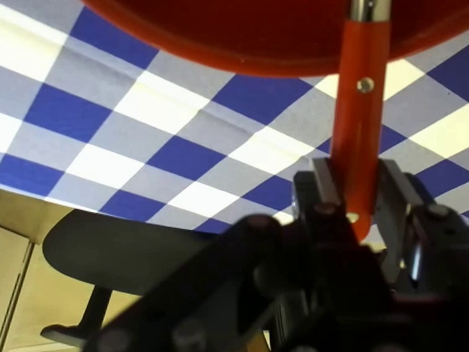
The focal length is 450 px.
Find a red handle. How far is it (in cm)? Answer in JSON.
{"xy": [365, 36], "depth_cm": 14.1}
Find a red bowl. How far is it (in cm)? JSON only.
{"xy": [247, 18], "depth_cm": 16.6}
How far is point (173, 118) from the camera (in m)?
0.279
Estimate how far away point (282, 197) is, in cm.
36.1
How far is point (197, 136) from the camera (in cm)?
29.5
